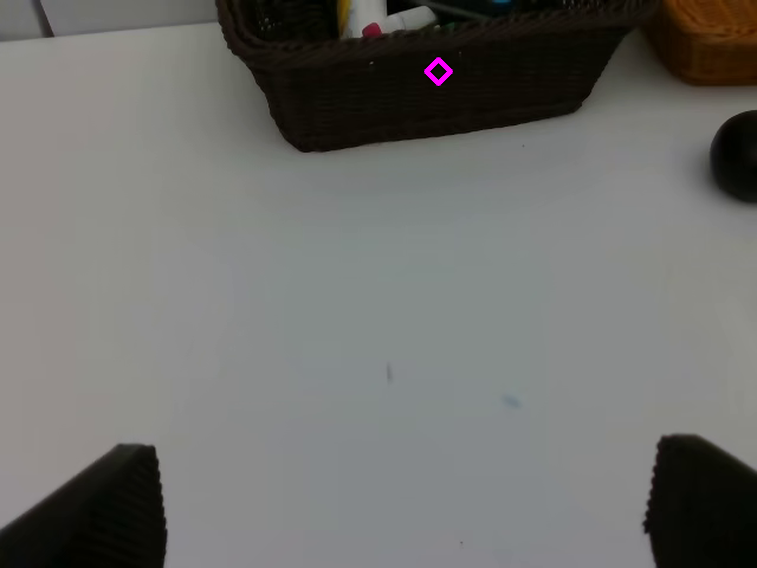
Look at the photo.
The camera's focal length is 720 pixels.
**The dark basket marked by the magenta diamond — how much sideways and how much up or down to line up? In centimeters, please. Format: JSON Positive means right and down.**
{"right_cm": 3.5, "down_cm": -1.9}

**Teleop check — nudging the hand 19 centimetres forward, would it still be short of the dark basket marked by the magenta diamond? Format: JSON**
{"answer": true}

